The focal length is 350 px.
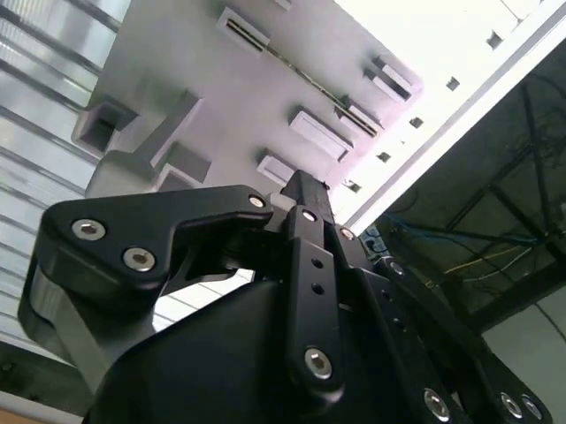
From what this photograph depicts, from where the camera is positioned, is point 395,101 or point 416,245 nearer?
point 395,101

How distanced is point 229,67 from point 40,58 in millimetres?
151

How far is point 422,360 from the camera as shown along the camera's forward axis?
7.7cm

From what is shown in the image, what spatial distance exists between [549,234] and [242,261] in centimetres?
136.9

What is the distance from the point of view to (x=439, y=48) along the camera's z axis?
0.882ft

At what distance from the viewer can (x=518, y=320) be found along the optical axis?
4.581ft

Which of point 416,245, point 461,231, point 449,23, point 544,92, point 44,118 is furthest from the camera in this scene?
point 416,245

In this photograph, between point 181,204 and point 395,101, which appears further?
point 395,101

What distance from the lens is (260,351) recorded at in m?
0.071

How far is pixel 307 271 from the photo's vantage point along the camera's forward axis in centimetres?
9.0

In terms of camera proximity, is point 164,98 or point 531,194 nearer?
point 164,98

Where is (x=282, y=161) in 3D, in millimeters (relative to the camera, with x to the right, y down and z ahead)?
(1, -42, 307)

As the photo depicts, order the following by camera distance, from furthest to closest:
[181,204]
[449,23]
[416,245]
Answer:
1. [416,245]
2. [449,23]
3. [181,204]

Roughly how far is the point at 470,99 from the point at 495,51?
0.126ft

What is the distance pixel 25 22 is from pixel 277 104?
0.198 meters

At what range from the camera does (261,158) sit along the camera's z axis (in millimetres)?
309

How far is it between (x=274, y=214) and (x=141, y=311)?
6.2 centimetres

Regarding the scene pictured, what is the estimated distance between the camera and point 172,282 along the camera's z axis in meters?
0.098

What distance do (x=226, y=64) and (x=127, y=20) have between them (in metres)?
0.077

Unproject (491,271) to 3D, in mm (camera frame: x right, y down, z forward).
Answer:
(871, 259, 1443)

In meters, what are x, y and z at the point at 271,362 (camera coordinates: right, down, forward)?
(-0.002, 0.031, 0.070)

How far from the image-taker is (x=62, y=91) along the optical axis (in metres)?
0.288

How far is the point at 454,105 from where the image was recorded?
0.961 feet
